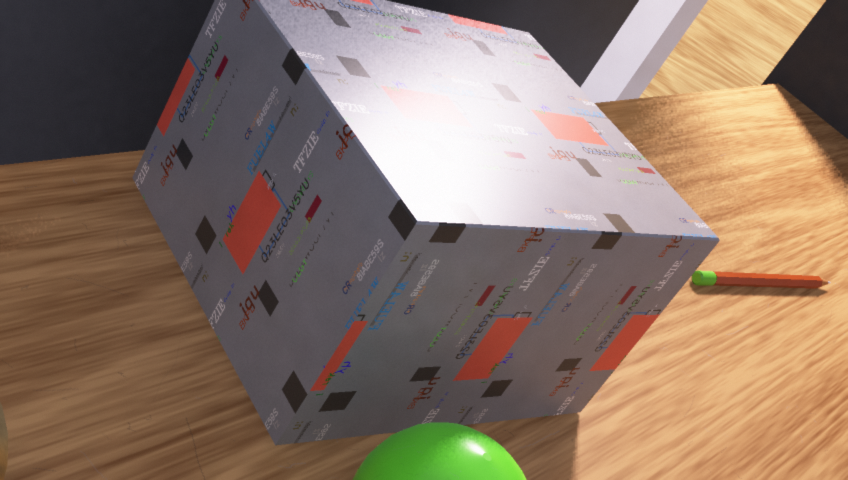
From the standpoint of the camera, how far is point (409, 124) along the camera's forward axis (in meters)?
0.378

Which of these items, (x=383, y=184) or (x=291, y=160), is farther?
(x=291, y=160)

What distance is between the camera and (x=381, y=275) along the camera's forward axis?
341 mm

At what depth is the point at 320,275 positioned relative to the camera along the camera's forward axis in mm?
363

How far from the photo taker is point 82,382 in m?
0.358

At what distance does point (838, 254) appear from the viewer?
2.598ft

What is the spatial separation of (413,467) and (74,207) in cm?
17.3

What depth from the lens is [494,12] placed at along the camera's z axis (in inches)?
38.11

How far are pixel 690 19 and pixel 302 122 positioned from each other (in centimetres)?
190.9

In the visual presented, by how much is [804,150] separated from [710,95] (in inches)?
3.59

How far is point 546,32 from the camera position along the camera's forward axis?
3.488ft

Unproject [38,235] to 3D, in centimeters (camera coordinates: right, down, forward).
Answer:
(-13.3, -0.2, 40.1)

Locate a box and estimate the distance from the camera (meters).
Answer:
(407, 218), 0.334 meters

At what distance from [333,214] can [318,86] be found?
0.042 metres

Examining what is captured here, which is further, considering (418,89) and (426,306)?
(418,89)

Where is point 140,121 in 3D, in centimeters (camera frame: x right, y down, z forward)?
(-18.1, -7.6, 74.3)

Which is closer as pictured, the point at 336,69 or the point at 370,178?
the point at 370,178

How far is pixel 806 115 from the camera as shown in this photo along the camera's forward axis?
1.032 m
